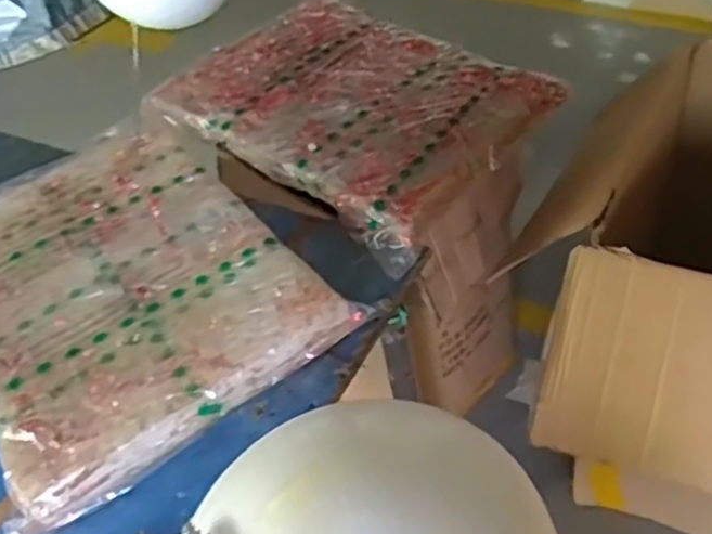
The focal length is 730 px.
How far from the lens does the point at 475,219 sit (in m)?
1.138

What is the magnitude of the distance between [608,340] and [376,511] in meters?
0.617

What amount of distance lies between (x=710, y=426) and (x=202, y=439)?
576 millimetres

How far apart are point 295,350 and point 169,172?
383 mm

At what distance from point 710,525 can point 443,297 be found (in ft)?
2.269

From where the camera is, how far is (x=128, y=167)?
43.37 inches

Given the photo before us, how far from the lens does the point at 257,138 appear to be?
1.059m

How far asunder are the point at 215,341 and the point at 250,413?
0.085 meters

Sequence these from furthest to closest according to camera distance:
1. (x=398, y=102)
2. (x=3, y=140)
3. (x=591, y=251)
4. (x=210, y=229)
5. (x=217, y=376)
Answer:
1. (x=3, y=140)
2. (x=398, y=102)
3. (x=210, y=229)
4. (x=591, y=251)
5. (x=217, y=376)

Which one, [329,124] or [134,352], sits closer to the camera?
[134,352]

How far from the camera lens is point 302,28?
4.109 feet

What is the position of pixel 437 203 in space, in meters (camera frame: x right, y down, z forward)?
(0.102, -0.080, 0.905)

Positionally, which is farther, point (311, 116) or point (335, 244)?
point (311, 116)

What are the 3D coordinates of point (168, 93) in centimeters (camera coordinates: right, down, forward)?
(-28.1, -26.7, 119.0)

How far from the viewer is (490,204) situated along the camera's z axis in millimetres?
1195

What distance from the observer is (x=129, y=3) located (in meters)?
1.034

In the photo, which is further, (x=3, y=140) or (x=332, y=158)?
(x=3, y=140)

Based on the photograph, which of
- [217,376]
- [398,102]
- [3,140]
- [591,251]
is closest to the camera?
[217,376]

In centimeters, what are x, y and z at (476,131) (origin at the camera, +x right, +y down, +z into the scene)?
(16.5, -18.5, 98.4)

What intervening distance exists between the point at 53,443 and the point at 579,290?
1.916 feet

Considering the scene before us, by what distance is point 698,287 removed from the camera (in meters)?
0.819

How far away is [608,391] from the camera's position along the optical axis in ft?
2.788

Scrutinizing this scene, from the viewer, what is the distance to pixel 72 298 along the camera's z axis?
91.4 cm
